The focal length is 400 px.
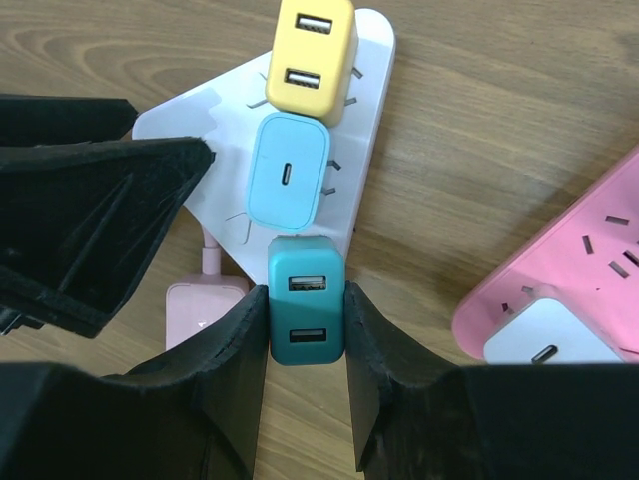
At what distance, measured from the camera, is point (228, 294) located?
21.4 centimetres

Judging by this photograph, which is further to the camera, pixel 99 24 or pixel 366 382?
pixel 99 24

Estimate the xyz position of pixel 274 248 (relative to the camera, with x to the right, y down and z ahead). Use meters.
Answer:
(-0.016, 0.002, 0.137)

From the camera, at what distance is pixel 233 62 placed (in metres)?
0.225

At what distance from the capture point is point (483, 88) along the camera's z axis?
0.620 feet

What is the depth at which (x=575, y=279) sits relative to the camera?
158 mm

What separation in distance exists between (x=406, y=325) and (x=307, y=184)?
110 mm

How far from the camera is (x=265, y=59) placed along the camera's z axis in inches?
6.99

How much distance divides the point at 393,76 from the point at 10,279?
0.181 m

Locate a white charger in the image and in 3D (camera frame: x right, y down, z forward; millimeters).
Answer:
[549, 345], at (67, 30, 115)

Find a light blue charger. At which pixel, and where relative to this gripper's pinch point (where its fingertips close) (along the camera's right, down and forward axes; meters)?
[291,173], offset (-0.006, -0.045, -0.004)

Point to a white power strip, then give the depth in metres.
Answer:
[225,131], 0.186 metres

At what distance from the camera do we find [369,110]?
0.177m

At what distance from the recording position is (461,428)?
1.39 inches

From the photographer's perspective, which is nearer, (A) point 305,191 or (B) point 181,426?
(B) point 181,426

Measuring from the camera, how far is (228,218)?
0.193 meters

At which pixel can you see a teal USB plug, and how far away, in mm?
[307, 315], 131 mm

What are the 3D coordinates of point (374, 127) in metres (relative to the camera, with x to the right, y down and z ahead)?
(0.025, -0.053, 0.182)

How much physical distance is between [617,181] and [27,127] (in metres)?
0.259

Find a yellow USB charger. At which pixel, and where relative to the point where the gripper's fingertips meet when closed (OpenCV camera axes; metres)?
(312, 55), offset (0.002, -0.083, -0.016)

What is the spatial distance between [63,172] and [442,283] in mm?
174

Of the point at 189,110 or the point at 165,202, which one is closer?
the point at 165,202
